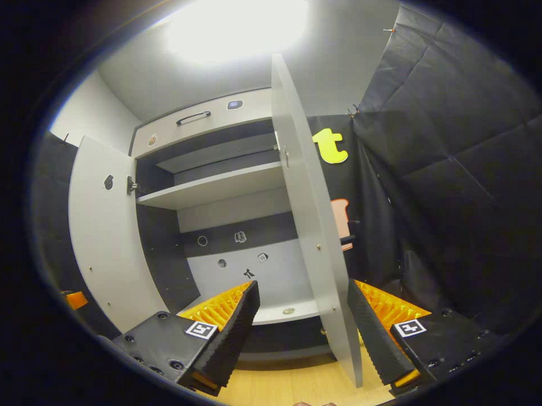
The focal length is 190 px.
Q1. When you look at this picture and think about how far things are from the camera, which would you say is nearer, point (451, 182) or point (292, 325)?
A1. point (451, 182)

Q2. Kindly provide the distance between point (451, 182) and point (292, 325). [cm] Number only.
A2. 27.2

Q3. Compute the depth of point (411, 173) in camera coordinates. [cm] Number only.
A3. 13.5

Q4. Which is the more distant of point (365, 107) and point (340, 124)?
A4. point (340, 124)

